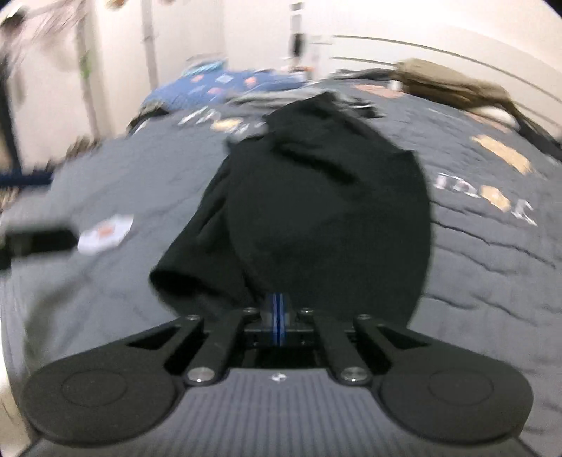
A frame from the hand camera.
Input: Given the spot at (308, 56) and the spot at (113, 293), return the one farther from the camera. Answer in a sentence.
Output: Comparing how far the spot at (308, 56) and the spot at (113, 293) are from the camera, the farther is the spot at (308, 56).
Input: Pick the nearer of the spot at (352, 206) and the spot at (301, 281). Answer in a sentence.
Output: Comparing the spot at (352, 206) and the spot at (301, 281), the smaller distance from the camera belongs to the spot at (301, 281).
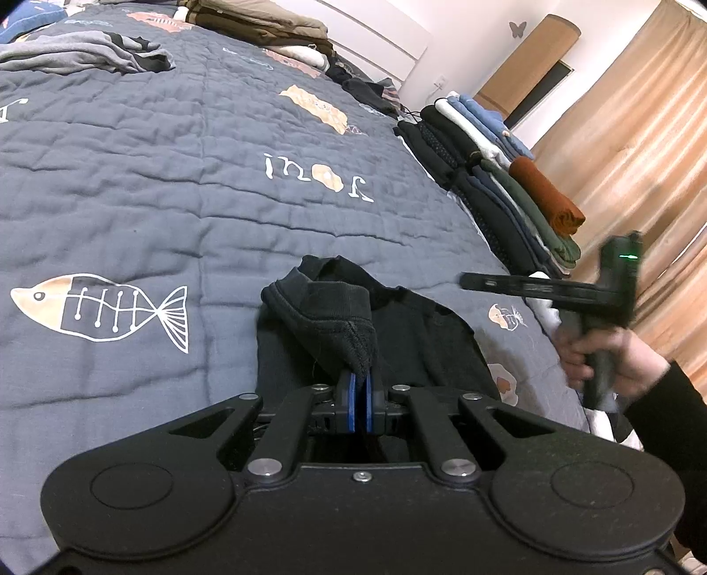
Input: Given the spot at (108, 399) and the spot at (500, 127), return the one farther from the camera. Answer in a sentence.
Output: Comparing how far the spot at (108, 399) and the spot at (500, 127) are from the camera, the farther is the spot at (500, 127).
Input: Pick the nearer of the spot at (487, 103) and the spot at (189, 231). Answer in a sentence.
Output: Comparing the spot at (487, 103) and the spot at (189, 231), the smaller distance from the camera belongs to the spot at (189, 231).
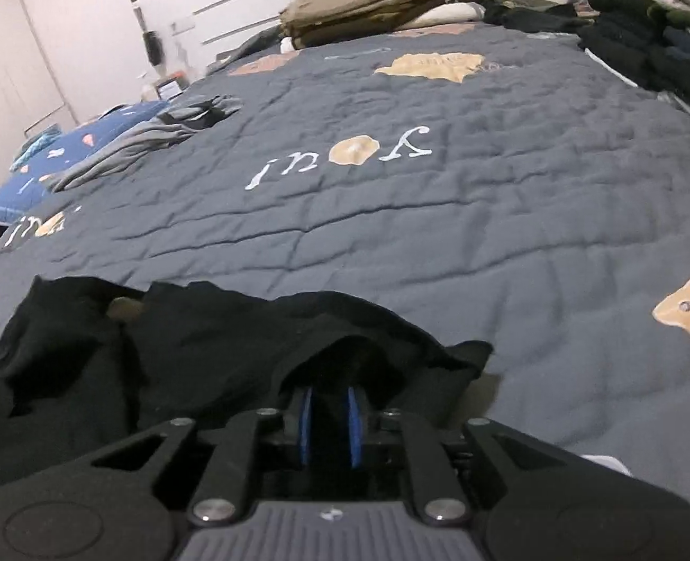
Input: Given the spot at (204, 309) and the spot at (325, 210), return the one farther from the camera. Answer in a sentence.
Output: Comparing how far the spot at (204, 309) and the spot at (325, 210) are from the camera, the farther is the spot at (325, 210).
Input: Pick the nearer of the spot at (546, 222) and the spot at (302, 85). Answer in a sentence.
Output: Comparing the spot at (546, 222) and the spot at (302, 85), the smaller distance from the camera belongs to the spot at (546, 222).
